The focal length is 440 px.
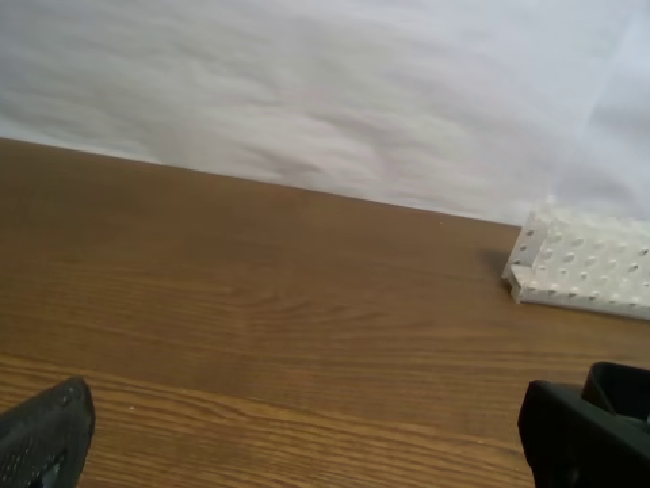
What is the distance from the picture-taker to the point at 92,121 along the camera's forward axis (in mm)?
613

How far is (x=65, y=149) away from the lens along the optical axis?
629mm

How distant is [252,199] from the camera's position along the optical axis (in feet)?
1.913

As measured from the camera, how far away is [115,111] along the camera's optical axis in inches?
23.76

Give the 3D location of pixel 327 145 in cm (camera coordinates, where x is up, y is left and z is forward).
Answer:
(13.6, -0.2, 60.9)

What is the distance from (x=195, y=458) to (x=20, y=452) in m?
0.212

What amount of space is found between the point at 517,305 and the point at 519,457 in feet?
0.642

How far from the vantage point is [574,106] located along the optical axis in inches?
22.37

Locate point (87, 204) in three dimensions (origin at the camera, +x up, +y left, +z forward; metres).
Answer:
(0.047, 0.279, 0.501)

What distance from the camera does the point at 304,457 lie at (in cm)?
27.6

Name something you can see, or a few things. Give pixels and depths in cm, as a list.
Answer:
- rack (612, 265): 45.7 cm

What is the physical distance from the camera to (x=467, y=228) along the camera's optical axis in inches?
24.16

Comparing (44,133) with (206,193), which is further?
(44,133)

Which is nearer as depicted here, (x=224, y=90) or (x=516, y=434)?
(x=516, y=434)

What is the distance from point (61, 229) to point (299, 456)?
34.6cm

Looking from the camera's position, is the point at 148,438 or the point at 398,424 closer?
the point at 148,438

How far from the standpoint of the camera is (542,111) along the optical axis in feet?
1.878

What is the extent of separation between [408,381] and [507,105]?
0.398 m
